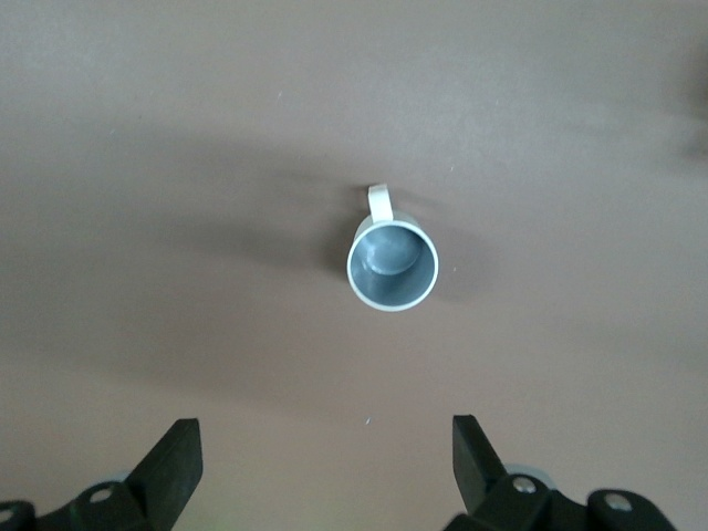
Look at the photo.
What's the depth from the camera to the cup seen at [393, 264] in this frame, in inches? The cup seen at [393, 264] sits about 19 inches away.
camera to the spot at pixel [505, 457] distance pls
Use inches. Estimated at 22 inches.
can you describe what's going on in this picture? a white mug sits alone on a plain greyish-beige surface, seen from above with its handle pointing toward the top of the photo. two black gripper fingers reach in from the bottom edge. soft shadows spread out around the mug.
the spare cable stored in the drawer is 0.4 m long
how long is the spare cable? 0.4 m
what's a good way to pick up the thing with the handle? grip the handle or rim gently
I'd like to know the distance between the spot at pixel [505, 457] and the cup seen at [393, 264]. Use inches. It comes to 12 inches.
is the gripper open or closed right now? it's open, with a wide gap between the fingers.
